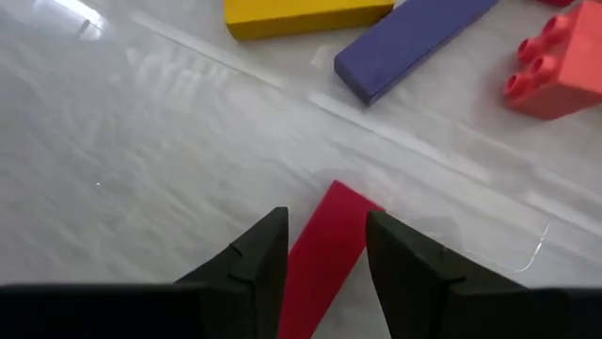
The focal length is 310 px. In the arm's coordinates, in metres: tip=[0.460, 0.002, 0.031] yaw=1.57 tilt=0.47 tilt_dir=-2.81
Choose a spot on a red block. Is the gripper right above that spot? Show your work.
Red block: at (320, 259)
Going straight down, the gripper lands at: (333, 218)
Gap right in the picture ≈ -0.005 m
Gap up in the picture ≈ -0.017 m
Picture right, in the arm's axes = (cos(yaw), sin(yaw)) = (cos(1.57), sin(1.57)) = (0.001, 1.000)
Picture up, in the arm's axes = (-sin(yaw), cos(yaw)) = (-1.000, 0.001)
Move = gap right · picture right + gap up · picture up = -0.005 · (0.001, 1.000) + (-0.017) · (-1.000, 0.001) = (0.017, -0.005) m
New position = tip + move = (0.460, 0.002) + (0.017, -0.005) = (0.477, -0.003) m
Length of the move = √(0.017² + (-0.005)²) = 0.018 m
Lined up (within 0.02 m)? 0.018 < 0.02, so yes
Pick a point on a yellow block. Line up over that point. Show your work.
Yellow block: at (301, 14)
Going straight down, the gripper lands at: (333, 218)
Gap right in the picture ≈ -0.013 m
Gap up in the picture ≈ 0.088 m
Picture right, in the arm's axes = (cos(yaw), sin(yaw)) = (cos(1.57), sin(1.57)) = (0.001, 1.000)
Picture up, in the arm's axes = (-sin(yaw), cos(yaw)) = (-1.000, 0.001)
Move = gap right · picture right + gap up · picture up = -0.013 · (0.001, 1.000) + 0.088 · (-1.000, 0.001) = (-0.088, -0.013) m
New position = tip + move = (0.460, 0.002) + (-0.088, -0.013) = (0.372, -0.011) m
Length of the move = √((-0.088)² + (-0.013)²) = 0.089 m
Lined up to begin with (within 0.02 m)? 0.089 ≥ 0.02, so no
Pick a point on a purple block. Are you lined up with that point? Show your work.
Purple block: at (413, 42)
Going straight down, the gripper lands at: (333, 218)
Gap right in the picture ≈ 0.034 m
Gap up in the picture ≈ 0.073 m
Picture right, in the arm's axes = (cos(yaw), sin(yaw)) = (cos(1.57), sin(1.57)) = (0.001, 1.000)
Picture up, in the arm's axes = (-sin(yaw), cos(yaw)) = (-1.000, 0.001)
Move = gap right · picture right + gap up · picture up = 0.034 · (0.001, 1.000) + 0.073 · (-1.000, 0.001) = (-0.073, 0.034) m
New position = tip + move = (0.460, 0.002) + (-0.073, 0.034) = (0.387, 0.036) m
Length of the move = √((-0.073)² + 0.034²) = 0.081 m
Lined up (within 0.02 m)? 0.081 ≥ 0.02, so no
